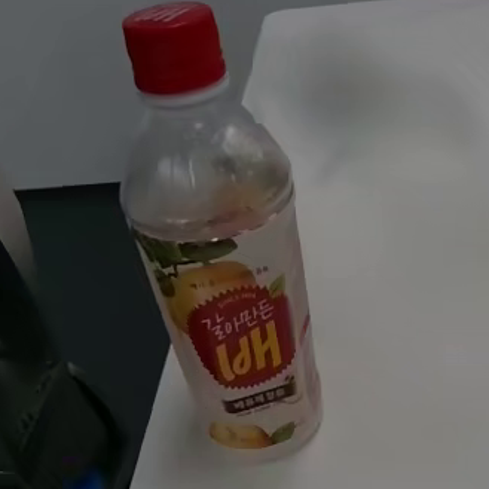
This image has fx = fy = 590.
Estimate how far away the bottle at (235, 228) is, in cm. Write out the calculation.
True size ≈ 6.0 cm
Edges: (137, 242), (295, 221)
Size in pixels = sqrt((295 - 137)^2 + (242 - 221)^2) = 159 px
Depth = focal length * true size / size in pixels = 590 * 6.0 / 159 = 22.3 cm
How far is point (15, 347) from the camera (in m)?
0.428
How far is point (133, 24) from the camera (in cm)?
18.1
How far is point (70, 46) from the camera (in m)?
1.670
